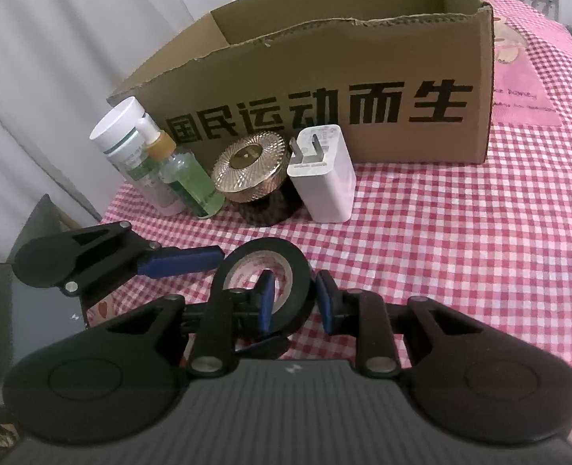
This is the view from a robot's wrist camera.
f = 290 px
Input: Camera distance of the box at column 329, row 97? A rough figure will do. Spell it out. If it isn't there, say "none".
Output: sixteen centimetres
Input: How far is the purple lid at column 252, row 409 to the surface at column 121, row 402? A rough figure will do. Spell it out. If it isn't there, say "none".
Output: none
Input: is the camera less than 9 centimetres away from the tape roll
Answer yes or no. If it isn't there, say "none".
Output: no
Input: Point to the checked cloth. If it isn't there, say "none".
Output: column 448, row 243
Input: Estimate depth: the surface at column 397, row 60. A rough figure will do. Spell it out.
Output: thirteen centimetres
